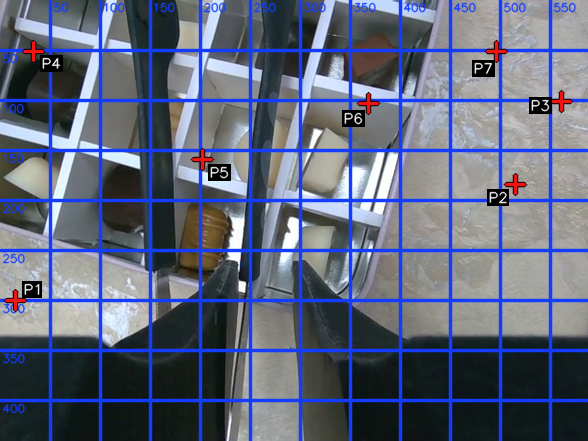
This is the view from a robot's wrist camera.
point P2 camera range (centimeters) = 21.0
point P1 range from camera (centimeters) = 21.5
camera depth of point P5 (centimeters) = 19.4
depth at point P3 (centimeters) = 21.1
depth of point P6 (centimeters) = 16.7
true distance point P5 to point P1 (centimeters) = 13.9
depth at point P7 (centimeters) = 21.4
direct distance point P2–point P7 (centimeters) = 7.0
